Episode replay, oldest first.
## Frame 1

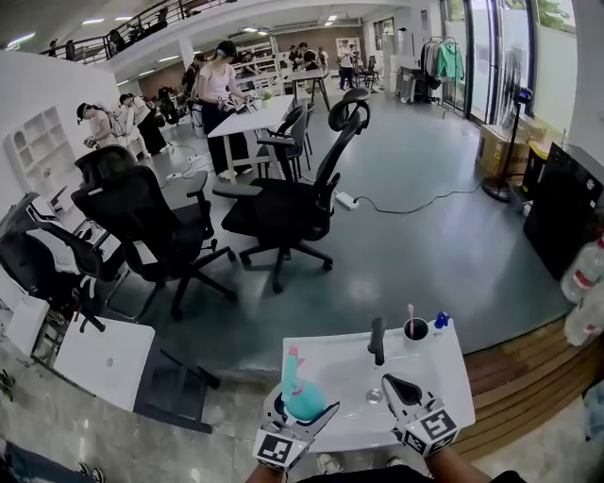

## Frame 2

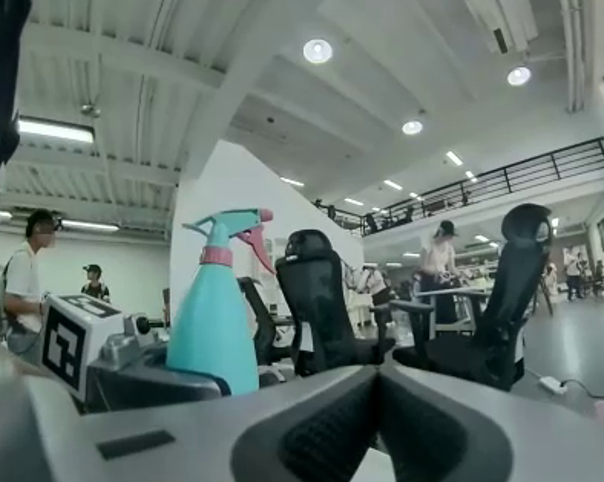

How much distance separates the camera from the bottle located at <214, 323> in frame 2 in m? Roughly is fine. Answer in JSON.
{"answer_m": 0.2}

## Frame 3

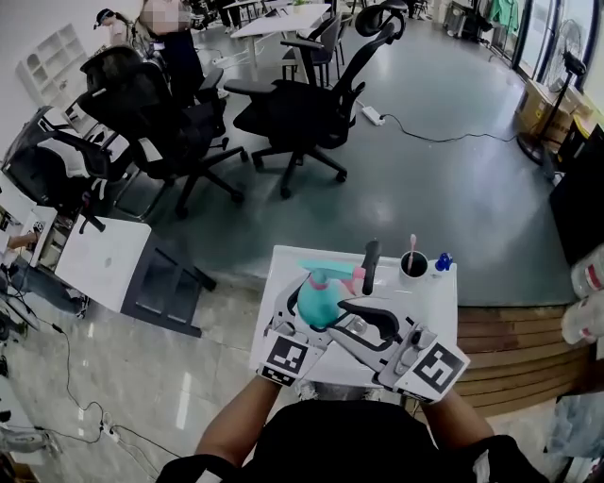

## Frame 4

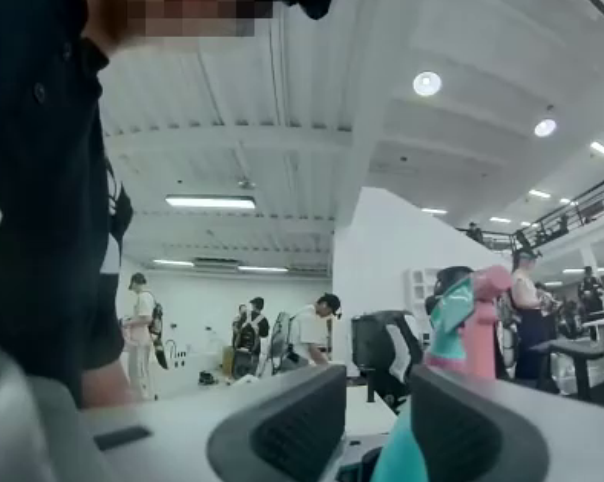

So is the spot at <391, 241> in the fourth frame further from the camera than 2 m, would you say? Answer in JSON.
{"answer": true}

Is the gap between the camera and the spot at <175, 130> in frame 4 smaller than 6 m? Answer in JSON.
{"answer": true}

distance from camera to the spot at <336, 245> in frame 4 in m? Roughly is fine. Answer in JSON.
{"answer_m": 3.3}

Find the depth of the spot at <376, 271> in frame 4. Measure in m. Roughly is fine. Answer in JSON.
{"answer_m": 3.6}

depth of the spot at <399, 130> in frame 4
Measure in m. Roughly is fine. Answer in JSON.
{"answer_m": 5.1}

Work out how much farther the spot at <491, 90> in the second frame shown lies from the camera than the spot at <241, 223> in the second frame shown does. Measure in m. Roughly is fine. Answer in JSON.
{"answer_m": 3.6}

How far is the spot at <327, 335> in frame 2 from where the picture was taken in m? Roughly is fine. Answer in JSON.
{"answer_m": 1.2}

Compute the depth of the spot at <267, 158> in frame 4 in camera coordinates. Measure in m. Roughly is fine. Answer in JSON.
{"answer_m": 2.6}

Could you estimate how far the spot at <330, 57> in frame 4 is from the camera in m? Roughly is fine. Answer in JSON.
{"answer_m": 1.4}

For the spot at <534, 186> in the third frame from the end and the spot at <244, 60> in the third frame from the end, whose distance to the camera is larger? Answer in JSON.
{"answer": "spot at <534, 186> in the third frame from the end"}

